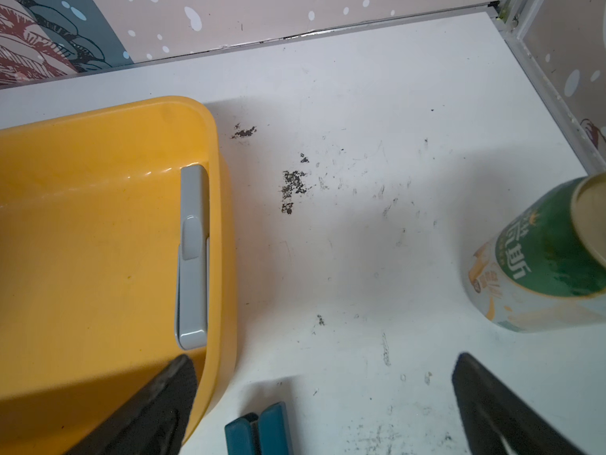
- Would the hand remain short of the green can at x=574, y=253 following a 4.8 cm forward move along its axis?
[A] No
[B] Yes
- A
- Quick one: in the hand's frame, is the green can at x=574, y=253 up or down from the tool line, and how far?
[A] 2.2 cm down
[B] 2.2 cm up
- B
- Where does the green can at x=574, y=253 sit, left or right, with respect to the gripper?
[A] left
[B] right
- B
